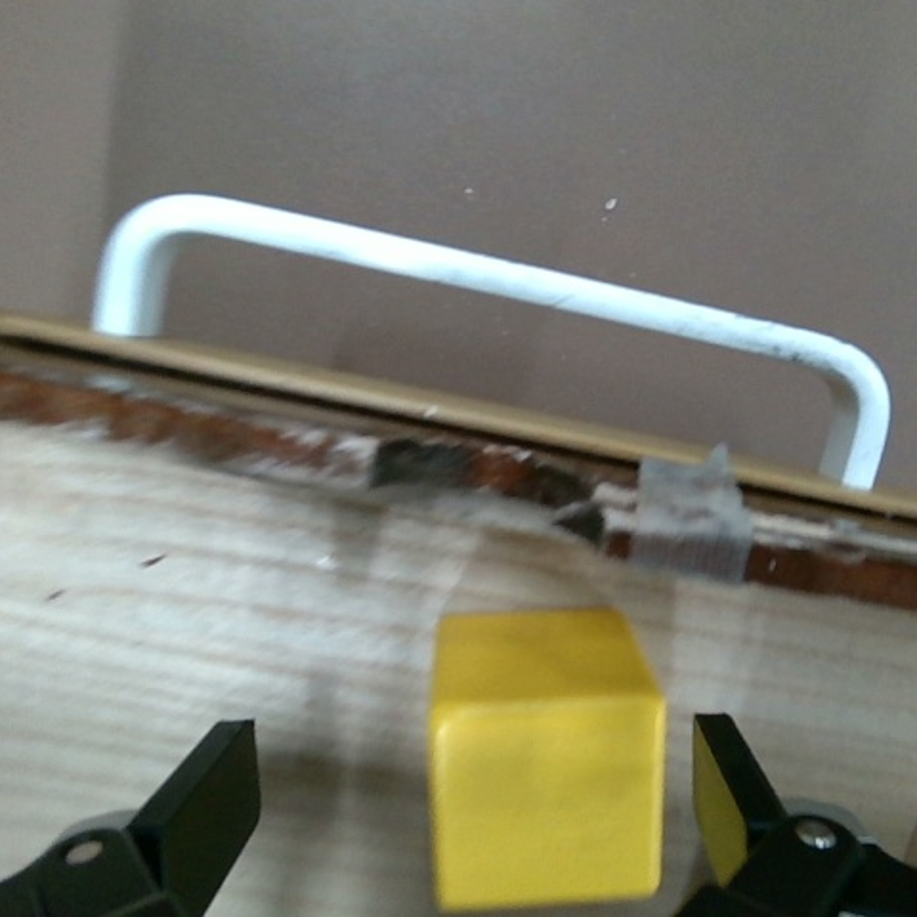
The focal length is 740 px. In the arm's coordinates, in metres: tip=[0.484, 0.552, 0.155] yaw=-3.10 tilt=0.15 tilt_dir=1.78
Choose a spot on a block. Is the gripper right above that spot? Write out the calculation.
Block: pixel (545, 778)
Spot straight below the gripper: (477, 730)
Error right in the picture: about 0.014 m
Error up in the picture: about 0.002 m
Picture right, in the arm's axes = (cos(yaw), sin(yaw)) = (cos(-3.10), sin(-3.10)) = (-0.999, -0.042)
Picture up, in the arm's axes = (-sin(yaw), cos(yaw)) = (0.042, -0.999)
Move = error right * picture right + error up * picture up = 0.014 * (-0.999, -0.042) + 0.002 * (0.042, -0.999) = (-0.014, -0.003) m
New position = tip + move = (0.484, 0.552) + (-0.014, -0.003) = (0.470, 0.549) m
Length of the move = sqrt((-0.014)^2 + (-0.003)^2) = 0.014 m
Lined up (within 0.02 m)? 0.014 < 0.02, so yes
